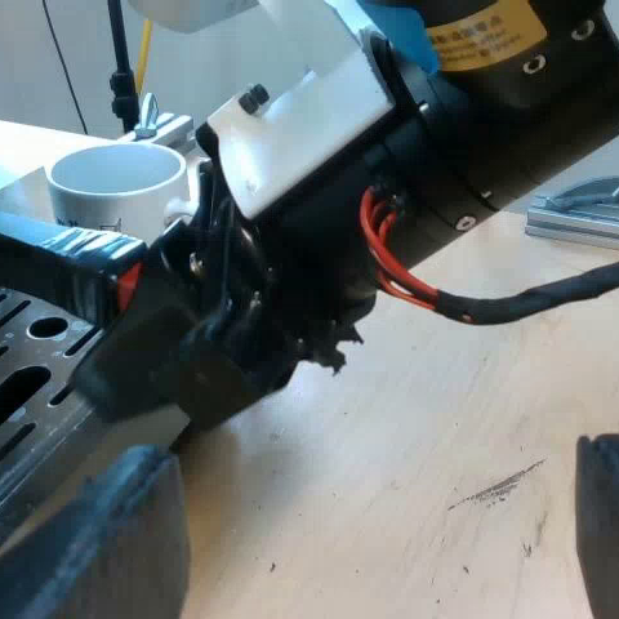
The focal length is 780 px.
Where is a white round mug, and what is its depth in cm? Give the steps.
Pixel: (119, 181)
Endpoints: (49, 170), (189, 202)
Size in pixels = √((189 − 49)² + (202 − 170)²) = 144 px
Physical size ≈ 8.4 cm
Distance from the camera = focal length × physical size ÷ size in pixels = 780 × 8.4 ÷ 144 = 45.5 cm
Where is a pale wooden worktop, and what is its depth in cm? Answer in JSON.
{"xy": [473, 387], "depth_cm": 45.5}
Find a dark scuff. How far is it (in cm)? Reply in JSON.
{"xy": [499, 488], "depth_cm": 39.0}
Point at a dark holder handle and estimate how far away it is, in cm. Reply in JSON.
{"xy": [22, 248], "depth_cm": 26.2}
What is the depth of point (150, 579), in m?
0.106
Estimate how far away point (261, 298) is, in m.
0.220
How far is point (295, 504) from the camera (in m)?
0.378
